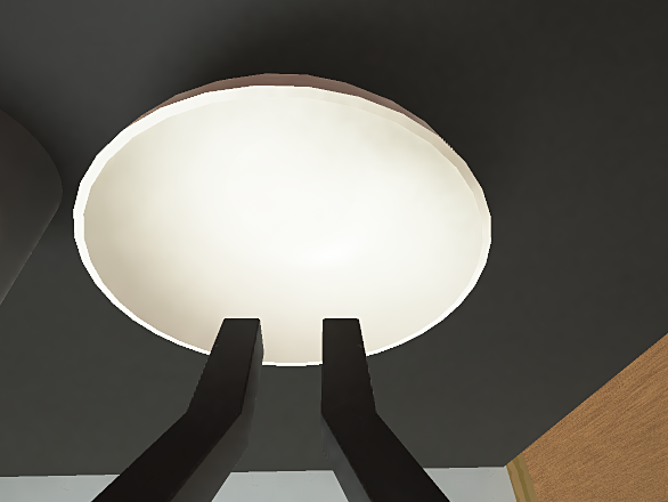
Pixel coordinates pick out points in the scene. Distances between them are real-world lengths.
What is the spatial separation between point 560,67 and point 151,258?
0.19 meters

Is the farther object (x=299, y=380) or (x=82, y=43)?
(x=299, y=380)

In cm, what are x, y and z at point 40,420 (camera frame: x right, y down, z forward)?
(-29.0, 16.7, 40.3)

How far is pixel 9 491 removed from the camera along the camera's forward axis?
1.782 ft

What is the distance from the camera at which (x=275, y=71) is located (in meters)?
0.16

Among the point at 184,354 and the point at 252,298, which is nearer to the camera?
the point at 252,298

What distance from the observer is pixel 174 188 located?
18.2cm

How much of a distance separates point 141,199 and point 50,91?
0.173 feet

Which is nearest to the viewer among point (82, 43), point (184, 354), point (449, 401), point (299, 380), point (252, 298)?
point (82, 43)

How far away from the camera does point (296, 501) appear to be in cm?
55.5

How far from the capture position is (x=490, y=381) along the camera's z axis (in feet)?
1.23

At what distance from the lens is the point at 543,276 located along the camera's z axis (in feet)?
0.86

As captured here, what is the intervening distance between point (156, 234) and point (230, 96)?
100mm

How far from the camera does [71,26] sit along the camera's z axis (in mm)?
144

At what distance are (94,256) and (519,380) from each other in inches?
14.01

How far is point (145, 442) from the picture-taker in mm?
459

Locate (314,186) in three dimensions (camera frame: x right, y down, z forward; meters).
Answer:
(-0.010, -0.030, 0.197)
